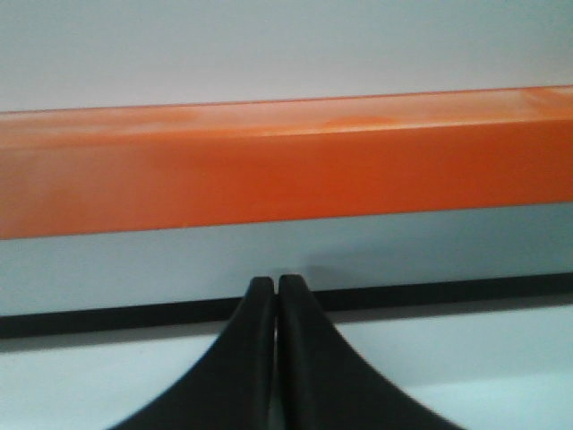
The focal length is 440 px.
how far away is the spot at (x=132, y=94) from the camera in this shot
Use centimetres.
11.7 centimetres or so.
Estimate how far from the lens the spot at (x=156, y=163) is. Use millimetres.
Around 102 millimetres.
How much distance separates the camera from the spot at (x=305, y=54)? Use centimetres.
I'd estimate 11.6 centimetres.
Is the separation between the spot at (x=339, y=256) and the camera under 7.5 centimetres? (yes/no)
No.
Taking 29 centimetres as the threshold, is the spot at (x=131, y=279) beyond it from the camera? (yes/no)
No.
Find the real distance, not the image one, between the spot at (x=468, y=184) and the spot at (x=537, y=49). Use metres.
The distance is about 0.045 metres.
